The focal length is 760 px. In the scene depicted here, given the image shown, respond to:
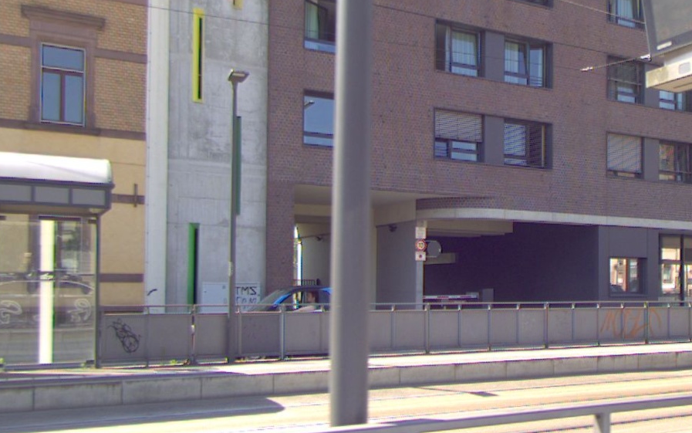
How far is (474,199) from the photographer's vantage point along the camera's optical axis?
26.4 metres

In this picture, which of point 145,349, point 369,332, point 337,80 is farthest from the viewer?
point 369,332

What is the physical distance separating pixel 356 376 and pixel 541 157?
18.3m

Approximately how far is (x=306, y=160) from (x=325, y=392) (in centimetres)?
1391

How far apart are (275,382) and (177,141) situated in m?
13.2

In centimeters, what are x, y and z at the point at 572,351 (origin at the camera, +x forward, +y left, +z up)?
(1312, -405, -232)

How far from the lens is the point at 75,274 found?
21704 millimetres

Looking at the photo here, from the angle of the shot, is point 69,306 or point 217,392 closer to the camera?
point 217,392

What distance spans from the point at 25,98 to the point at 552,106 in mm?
17051

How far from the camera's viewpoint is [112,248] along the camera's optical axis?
2208cm

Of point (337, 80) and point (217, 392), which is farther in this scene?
point (217, 392)

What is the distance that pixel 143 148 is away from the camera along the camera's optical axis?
888 inches

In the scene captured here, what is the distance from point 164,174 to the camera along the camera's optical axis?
22891 mm

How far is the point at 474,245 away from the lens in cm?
3666

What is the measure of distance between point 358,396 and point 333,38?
853 centimetres

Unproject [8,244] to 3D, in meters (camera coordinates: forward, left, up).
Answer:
(21.25, 8.55, -0.75)

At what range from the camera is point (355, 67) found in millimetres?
2207

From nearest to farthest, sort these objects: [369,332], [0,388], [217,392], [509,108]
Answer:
[0,388]
[217,392]
[369,332]
[509,108]

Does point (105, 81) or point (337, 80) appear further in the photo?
point (105, 81)

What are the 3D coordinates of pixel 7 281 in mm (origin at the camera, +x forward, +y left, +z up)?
(21153, 8561, -1661)

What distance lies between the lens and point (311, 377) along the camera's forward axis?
11335 mm

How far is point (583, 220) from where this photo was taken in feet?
94.5

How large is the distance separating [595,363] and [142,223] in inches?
544
